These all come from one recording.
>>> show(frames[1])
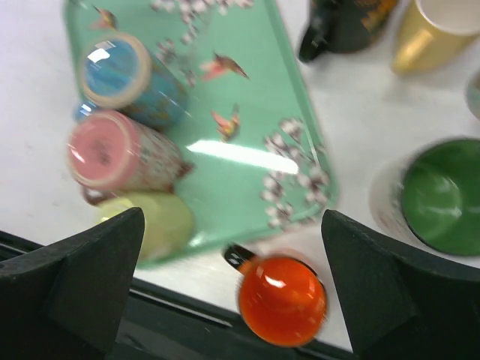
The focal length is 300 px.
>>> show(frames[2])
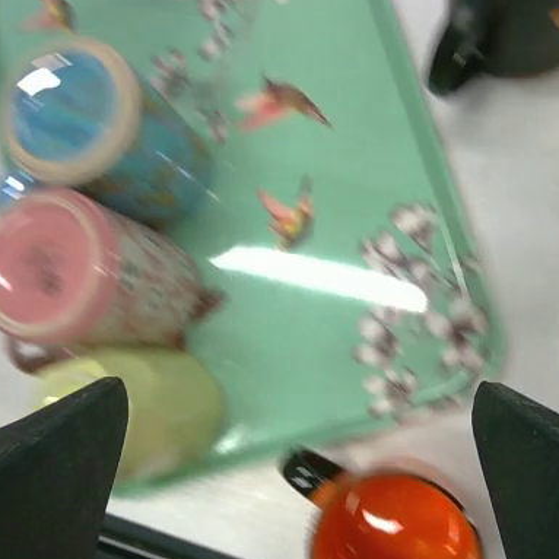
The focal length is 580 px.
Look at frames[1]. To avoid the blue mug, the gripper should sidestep right.
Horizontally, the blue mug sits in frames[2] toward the left.
